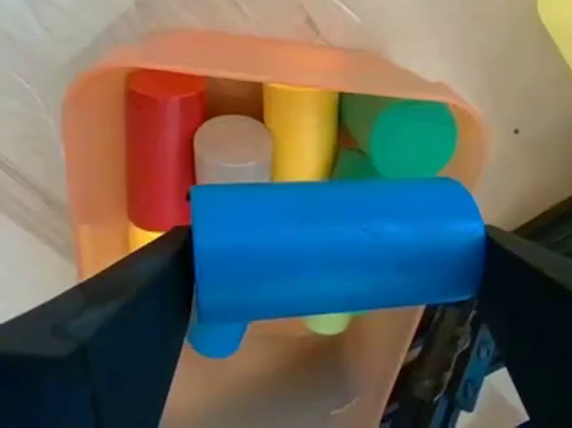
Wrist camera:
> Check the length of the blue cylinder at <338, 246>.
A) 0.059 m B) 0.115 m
A
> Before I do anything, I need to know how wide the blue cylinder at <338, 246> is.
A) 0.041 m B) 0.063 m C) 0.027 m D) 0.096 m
C
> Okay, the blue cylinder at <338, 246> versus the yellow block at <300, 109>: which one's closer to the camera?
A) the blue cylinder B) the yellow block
A
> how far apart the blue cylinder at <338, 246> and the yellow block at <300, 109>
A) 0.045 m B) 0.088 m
B
